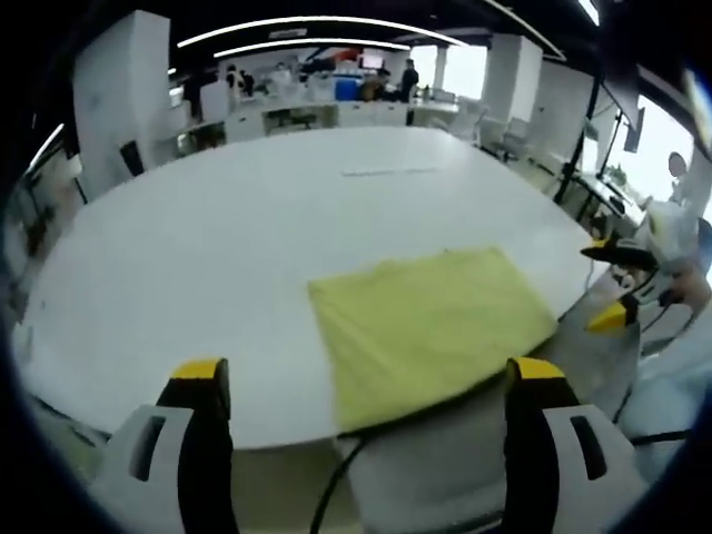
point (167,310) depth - 0.282 metres
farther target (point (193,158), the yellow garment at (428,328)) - Point (193,158)
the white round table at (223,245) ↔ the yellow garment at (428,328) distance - 0.395 metres
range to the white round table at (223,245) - 0.401 metres
